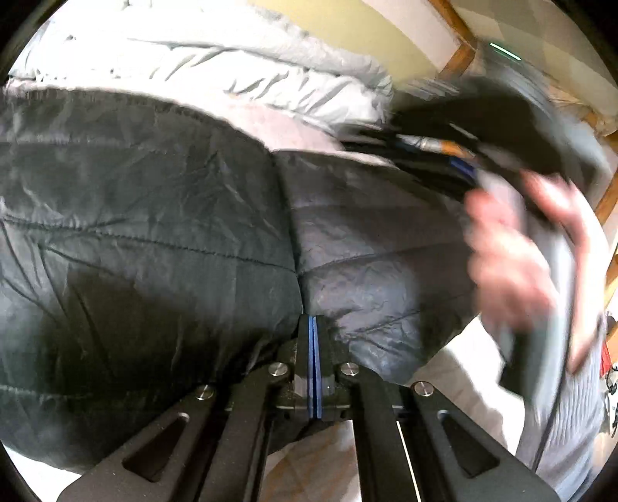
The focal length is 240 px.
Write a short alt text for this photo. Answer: A gripper reaches toward a dark quilted item on a pale surface while a blurred hand holds a dark device at the right.
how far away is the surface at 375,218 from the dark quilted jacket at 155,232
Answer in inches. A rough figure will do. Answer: Just about 6 inches.
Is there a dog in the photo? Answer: No, there is no dog in the photo.
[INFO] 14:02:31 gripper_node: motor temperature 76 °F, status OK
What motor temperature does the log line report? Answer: 76 °F
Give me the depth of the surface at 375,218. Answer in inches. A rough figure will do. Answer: Approximately 7 inches.
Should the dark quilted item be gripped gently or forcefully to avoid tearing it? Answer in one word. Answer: Gently
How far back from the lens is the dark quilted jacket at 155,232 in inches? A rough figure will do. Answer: Around 3 inches.
